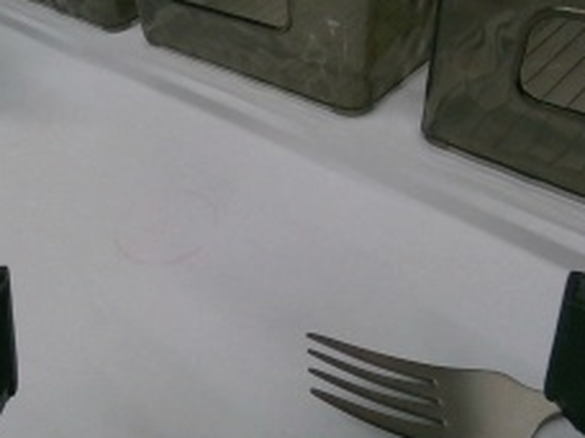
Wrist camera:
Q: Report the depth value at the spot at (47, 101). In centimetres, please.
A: approximately 27.9 centimetres
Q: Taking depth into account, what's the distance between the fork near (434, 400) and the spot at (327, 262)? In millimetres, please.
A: approximately 57 millimetres
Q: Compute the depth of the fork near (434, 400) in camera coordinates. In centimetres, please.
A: approximately 15.2 centimetres
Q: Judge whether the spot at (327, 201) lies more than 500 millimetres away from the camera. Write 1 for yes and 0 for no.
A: 0
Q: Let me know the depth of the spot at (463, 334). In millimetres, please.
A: approximately 168 millimetres
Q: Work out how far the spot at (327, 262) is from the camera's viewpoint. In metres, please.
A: approximately 0.190 metres
